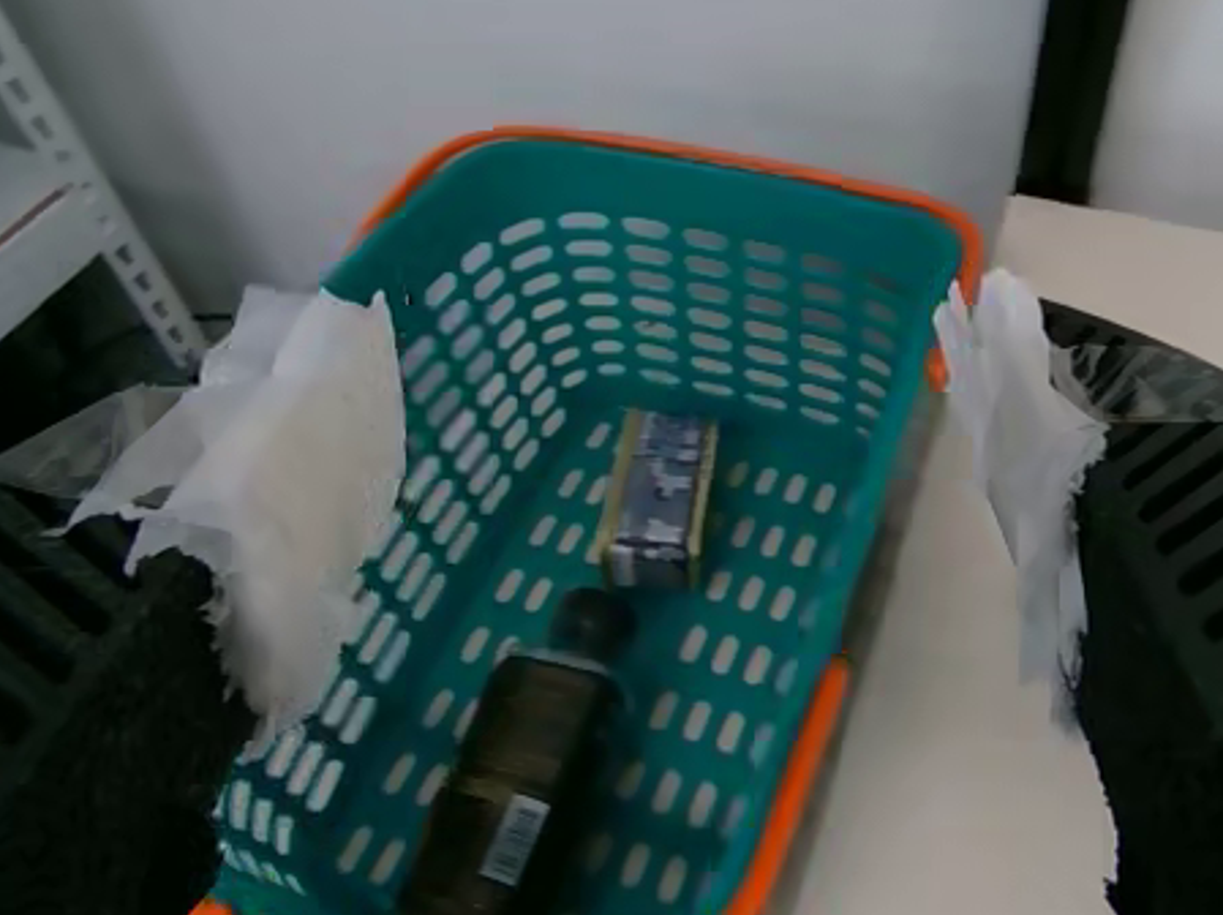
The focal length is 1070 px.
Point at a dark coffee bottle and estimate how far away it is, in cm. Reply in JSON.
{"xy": [510, 810], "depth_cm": 43.2}
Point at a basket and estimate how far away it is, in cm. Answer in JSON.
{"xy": [570, 279], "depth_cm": 58.4}
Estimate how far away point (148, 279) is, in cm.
83.9
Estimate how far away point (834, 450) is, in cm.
61.2
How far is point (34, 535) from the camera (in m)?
0.09
